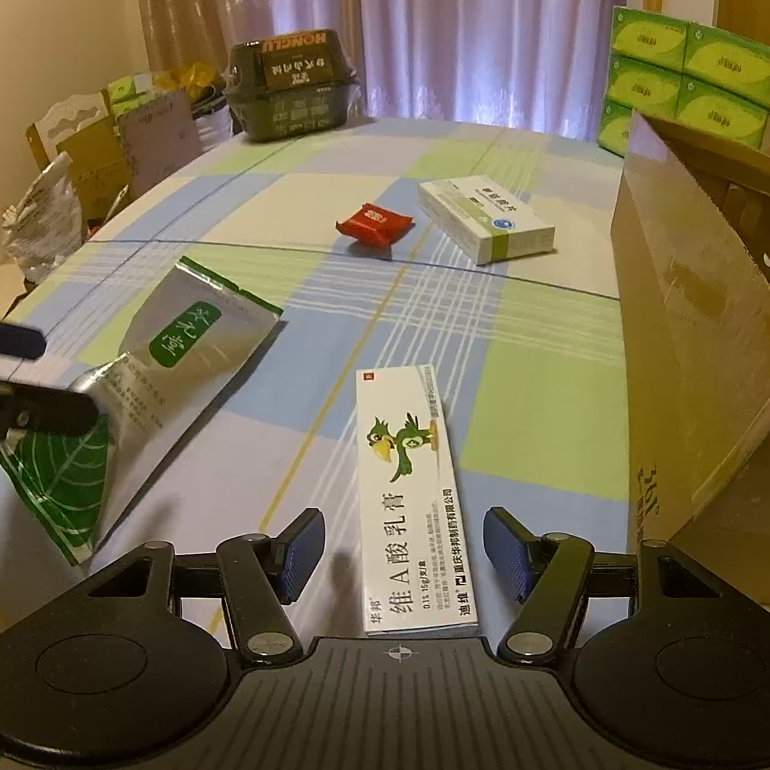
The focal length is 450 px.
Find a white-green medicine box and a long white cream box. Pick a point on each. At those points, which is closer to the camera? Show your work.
White-green medicine box: at (487, 218), depth ≈ 32.3 cm
Long white cream box: at (410, 474), depth ≈ 15.6 cm
Compare the depths: 15.6 < 32.3
Answer: long white cream box
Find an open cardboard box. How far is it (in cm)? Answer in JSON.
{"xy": [696, 331], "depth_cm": 13.5}
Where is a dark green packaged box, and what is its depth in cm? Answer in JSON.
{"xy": [291, 82], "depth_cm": 49.8}
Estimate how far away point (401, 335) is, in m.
0.272
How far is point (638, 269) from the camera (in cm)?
23.8
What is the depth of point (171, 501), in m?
0.200
